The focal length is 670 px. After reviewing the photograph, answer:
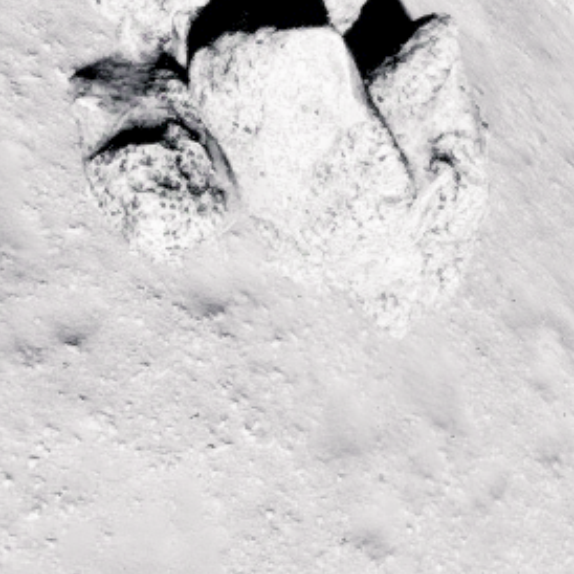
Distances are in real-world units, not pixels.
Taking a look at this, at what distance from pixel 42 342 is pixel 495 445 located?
236 inches

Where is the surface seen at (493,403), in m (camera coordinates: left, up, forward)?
(-3.06, -1.72, 9.41)

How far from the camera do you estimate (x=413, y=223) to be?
7.58m

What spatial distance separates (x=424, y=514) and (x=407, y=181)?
13.5 ft

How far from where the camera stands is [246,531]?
6.89 meters

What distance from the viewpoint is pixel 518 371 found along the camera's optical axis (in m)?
9.92

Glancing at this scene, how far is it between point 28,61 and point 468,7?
8038mm

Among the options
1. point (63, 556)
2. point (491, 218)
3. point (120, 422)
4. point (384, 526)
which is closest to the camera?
point (63, 556)

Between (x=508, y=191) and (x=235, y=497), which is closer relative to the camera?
(x=235, y=497)

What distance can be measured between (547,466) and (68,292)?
7.10 meters

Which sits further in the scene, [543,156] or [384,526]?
[543,156]

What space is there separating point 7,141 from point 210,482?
381 cm

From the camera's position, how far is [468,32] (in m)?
12.1

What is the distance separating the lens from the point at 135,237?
7.20 meters

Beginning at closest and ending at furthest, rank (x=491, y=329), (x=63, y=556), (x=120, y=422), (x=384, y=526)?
1. (x=63, y=556)
2. (x=120, y=422)
3. (x=384, y=526)
4. (x=491, y=329)

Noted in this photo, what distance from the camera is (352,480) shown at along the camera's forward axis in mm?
7735

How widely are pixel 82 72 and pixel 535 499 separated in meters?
7.94

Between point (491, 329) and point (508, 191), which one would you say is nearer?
point (491, 329)

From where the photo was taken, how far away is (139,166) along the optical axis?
7.08m

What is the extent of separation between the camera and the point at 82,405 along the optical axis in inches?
258

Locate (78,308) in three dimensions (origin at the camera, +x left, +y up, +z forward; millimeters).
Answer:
(1893, -253, 6900)

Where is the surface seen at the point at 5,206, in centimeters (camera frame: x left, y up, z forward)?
(250, 69, 696)

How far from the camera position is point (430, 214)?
7.82 meters
